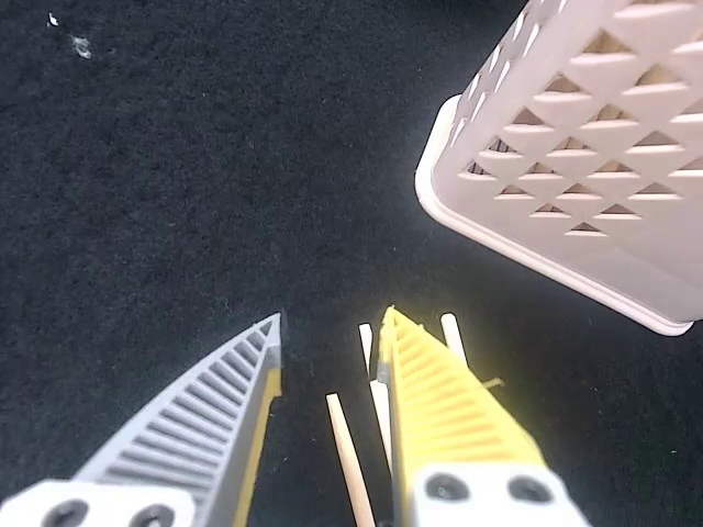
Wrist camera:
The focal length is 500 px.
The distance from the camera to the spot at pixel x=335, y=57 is 23.3 centimetres.
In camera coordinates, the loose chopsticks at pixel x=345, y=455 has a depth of 16.5 centimetres.
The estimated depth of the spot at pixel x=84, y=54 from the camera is 19.7 centimetres.
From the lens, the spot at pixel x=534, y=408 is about 19.3 centimetres away.
